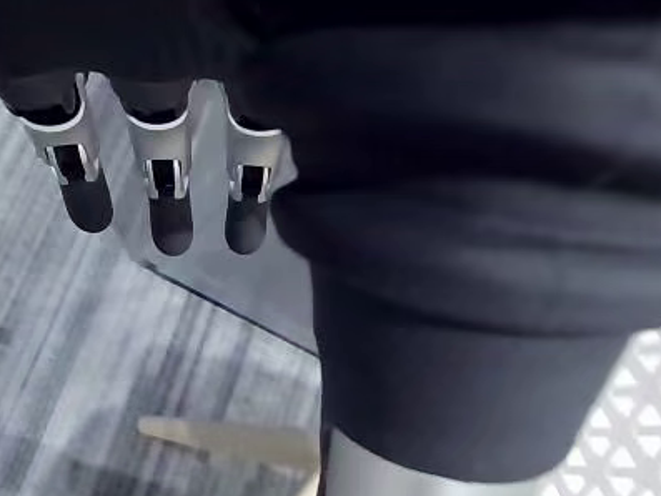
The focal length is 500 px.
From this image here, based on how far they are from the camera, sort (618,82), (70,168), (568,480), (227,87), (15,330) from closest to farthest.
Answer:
(618,82), (227,87), (70,168), (568,480), (15,330)

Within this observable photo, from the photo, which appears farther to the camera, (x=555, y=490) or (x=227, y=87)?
(x=555, y=490)

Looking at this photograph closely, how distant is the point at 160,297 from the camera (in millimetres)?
619

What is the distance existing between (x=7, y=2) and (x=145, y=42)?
0.058 ft

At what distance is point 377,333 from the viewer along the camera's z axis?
6.6 centimetres

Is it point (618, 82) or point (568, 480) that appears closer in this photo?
point (618, 82)

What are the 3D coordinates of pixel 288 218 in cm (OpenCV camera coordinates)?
(-0.6, -0.4, 6.8)

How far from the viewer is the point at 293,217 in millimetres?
67

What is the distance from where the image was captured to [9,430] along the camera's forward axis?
482 millimetres

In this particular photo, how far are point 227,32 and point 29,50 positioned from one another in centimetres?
3.6

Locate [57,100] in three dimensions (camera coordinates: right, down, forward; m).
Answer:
(-0.061, -0.033, 0.111)

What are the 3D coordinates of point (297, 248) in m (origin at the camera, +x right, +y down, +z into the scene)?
(-0.005, 0.000, 0.067)

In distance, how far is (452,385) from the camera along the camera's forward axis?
0.209 feet

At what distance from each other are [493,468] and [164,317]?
59.7cm

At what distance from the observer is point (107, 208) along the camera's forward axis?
15.6 cm

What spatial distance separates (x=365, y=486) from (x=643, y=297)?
43 mm

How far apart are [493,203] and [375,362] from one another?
0.081 ft

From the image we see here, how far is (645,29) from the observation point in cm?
5.0

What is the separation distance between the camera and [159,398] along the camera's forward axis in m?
0.58

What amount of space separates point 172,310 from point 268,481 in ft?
0.85

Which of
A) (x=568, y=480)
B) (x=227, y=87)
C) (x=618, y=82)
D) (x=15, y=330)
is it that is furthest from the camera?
(x=15, y=330)

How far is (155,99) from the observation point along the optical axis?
11.3 centimetres

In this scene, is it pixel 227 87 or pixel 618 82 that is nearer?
pixel 618 82
